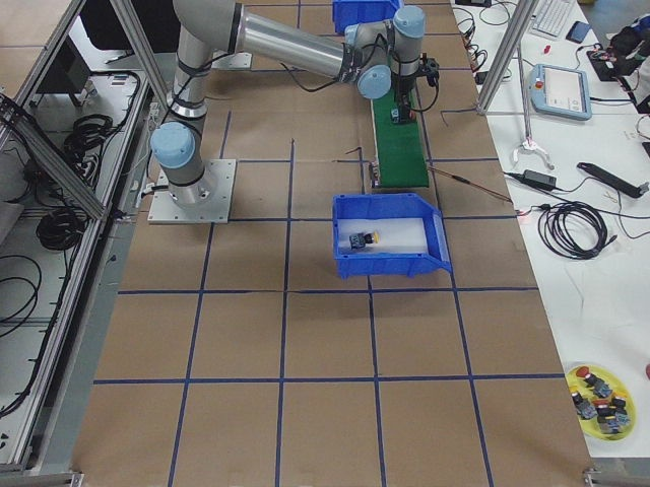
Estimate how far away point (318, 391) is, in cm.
93.3
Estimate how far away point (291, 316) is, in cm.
102.7
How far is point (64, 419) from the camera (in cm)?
163.4
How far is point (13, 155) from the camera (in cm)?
216.1
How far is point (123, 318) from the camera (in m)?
1.03
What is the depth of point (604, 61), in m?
1.62
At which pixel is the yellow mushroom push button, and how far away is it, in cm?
(358, 240), 107.9 cm
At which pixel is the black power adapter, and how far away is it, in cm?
(531, 178), 133.1 cm
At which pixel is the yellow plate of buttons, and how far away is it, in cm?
(603, 403), 94.8 cm
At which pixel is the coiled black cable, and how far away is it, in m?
(575, 229), 1.237 m
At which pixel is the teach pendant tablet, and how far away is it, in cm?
(554, 90), 152.2 cm
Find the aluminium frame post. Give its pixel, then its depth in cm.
(521, 19), 109.9 cm
